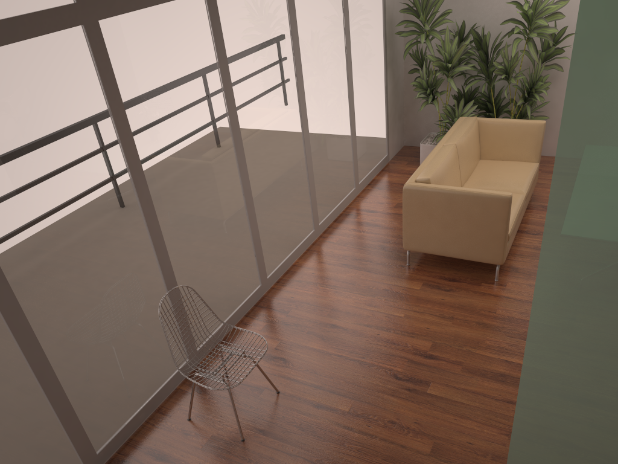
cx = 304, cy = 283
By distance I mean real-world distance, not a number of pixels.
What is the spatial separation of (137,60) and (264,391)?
2.26 meters

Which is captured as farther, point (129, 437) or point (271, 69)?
point (271, 69)

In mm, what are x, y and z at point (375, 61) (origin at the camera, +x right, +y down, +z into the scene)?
(788, -2477, 5936)

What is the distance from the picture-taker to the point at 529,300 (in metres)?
4.26

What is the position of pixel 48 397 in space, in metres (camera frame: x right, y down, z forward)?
(-1.40, 0.62, 2.91)

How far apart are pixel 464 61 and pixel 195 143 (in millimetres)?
4022

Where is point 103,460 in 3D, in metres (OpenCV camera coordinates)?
(-1.27, 1.11, 3.36)

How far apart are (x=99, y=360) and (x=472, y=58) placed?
4995 mm

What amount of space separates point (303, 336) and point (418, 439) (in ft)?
4.25

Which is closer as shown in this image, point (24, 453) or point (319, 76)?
point (24, 453)

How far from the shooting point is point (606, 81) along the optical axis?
1.60 m

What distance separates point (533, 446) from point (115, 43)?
2976mm

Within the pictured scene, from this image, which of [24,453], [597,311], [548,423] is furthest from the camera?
[24,453]

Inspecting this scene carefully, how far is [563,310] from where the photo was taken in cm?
208

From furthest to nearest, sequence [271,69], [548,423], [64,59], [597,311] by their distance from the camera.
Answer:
[271,69] → [64,59] → [548,423] → [597,311]

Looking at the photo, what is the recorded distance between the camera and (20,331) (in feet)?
8.80

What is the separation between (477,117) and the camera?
5588 mm

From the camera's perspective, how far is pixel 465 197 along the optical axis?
13.9ft

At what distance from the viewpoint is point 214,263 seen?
4014 millimetres

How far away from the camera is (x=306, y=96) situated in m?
4.75

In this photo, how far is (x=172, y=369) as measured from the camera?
381 cm

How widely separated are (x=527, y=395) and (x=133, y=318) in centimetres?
232
